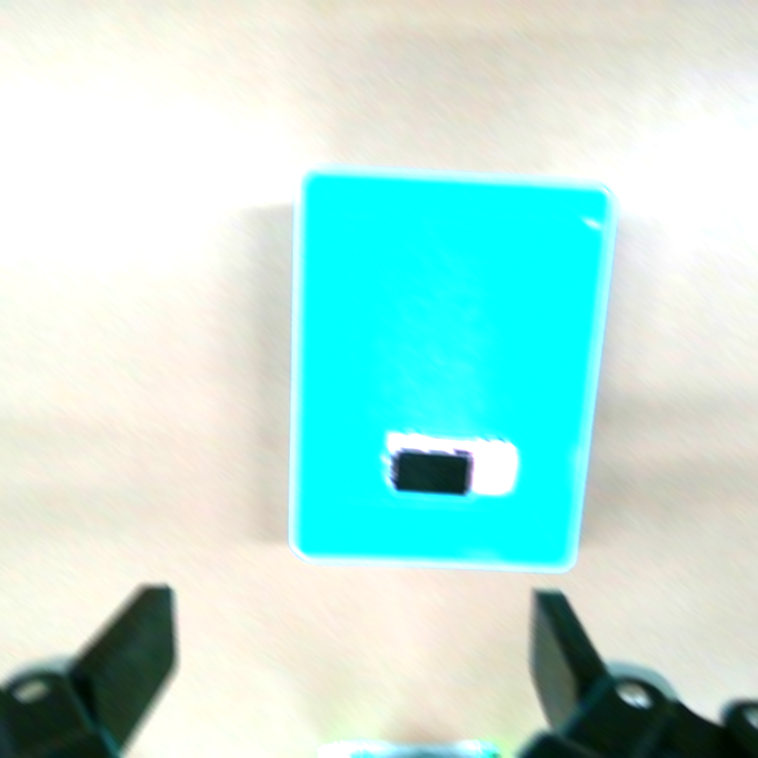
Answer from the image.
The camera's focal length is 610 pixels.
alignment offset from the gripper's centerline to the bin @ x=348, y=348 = Left 1.3 inches and up 1.7 inches
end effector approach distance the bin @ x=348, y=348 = 16.9 inches
